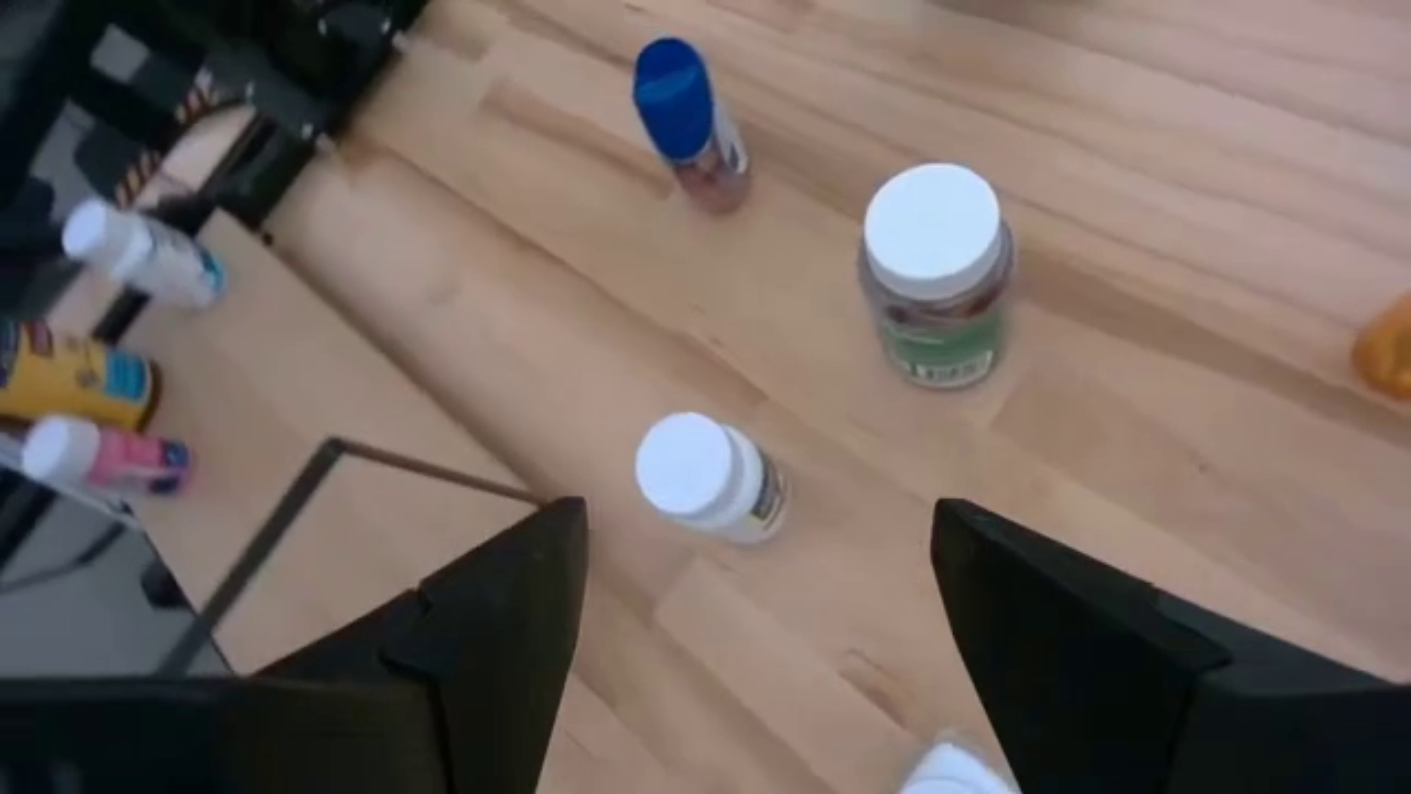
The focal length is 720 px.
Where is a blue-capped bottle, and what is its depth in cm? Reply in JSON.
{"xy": [693, 133], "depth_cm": 37.6}
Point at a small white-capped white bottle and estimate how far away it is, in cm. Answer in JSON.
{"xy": [148, 256], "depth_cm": 47.7}
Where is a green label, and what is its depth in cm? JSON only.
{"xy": [949, 356], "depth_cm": 31.5}
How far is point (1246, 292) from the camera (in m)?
0.329
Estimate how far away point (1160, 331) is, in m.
0.337
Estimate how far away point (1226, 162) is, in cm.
34.8
